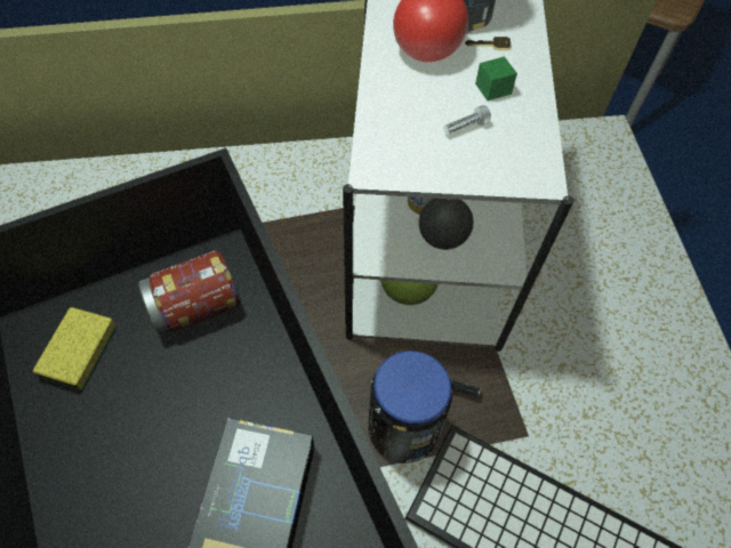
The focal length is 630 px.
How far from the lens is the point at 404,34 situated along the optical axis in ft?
2.14

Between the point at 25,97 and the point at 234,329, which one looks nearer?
the point at 234,329

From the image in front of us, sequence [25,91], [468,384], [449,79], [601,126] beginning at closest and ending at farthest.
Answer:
1. [449,79]
2. [468,384]
3. [25,91]
4. [601,126]

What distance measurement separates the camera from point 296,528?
738 mm

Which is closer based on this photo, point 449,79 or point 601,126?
point 449,79

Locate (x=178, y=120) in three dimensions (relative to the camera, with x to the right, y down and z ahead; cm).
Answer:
(-33.3, -27.5, 109.8)

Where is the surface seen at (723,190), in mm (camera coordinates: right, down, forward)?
(1096, -258, 2012)

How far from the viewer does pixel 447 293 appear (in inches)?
35.74

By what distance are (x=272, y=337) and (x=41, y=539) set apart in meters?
0.38

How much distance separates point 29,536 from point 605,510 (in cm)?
67.5

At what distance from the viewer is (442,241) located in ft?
2.36

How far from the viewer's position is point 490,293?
0.91 metres

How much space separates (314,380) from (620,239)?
20.63 inches

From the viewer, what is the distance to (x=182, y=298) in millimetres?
814

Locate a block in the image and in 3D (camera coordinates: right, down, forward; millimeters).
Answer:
(496, 78), at (131, -197, 642)

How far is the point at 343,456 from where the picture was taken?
783 mm

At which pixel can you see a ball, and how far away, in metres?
(446, 223), 0.708 metres

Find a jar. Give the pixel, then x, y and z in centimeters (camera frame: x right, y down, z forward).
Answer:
(408, 405), at (4.5, 14.0, 66.8)

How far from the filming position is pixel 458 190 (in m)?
0.60

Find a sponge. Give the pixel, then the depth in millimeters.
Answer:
(75,349), 826 millimeters

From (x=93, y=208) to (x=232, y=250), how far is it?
0.22 metres
